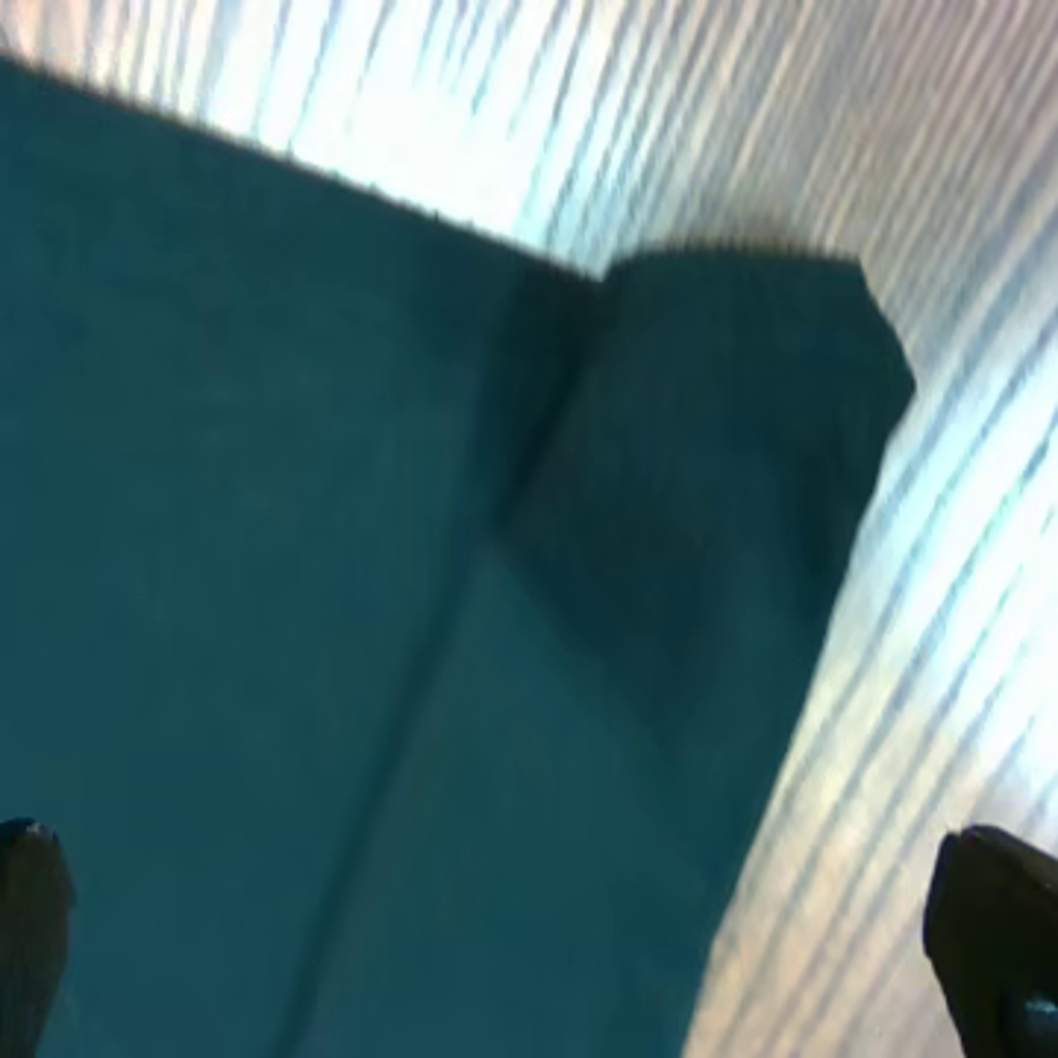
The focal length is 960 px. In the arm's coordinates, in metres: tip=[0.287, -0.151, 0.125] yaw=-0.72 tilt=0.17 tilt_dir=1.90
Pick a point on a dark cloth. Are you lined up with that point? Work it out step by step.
Dark cloth: pixel (242, 530)
Going straight down, the gripper lands at: (587, 484)
Error right in the image ≈ -0.086 m
Error up in the image ≈ -0.017 m
Image right, in the arm's axes = (cos(yaw), sin(yaw)) = (cos(-0.72), sin(-0.72)) = (0.752, -0.659)
Image up, in the arm's axes = (-sin(yaw), cos(yaw)) = (0.659, 0.752)
Move = error right * image right + error up * image up = -0.086 * (0.752, -0.659) + (-0.017) * (0.659, 0.752) = (-0.076, 0.044) m
Target = tip + move = (0.287, -0.151) + (-0.076, 0.044) = (0.211, -0.107) m
Length of the move = sqrt((-0.076)^2 + 0.044^2) = 0.088 m
Lined up (within 0.02 m)? 0.088 >= 0.02, so no
